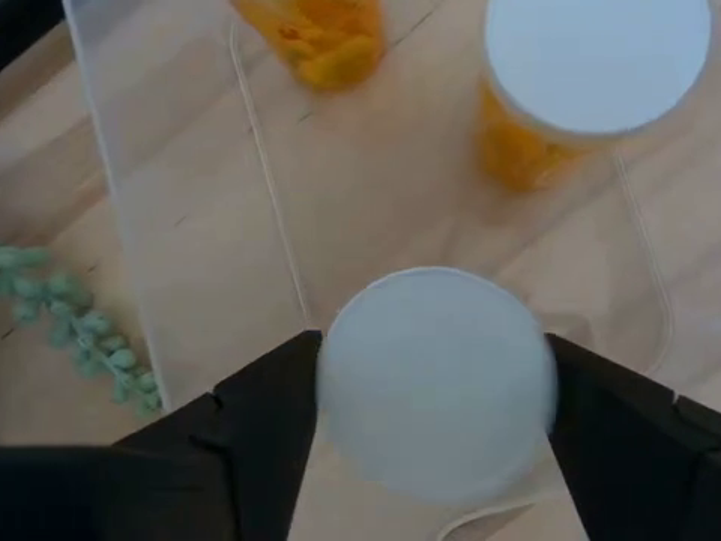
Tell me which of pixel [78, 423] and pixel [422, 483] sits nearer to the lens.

pixel [422, 483]

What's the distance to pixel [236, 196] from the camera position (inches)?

7.1

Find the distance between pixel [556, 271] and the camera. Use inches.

6.4

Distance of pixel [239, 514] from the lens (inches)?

2.5

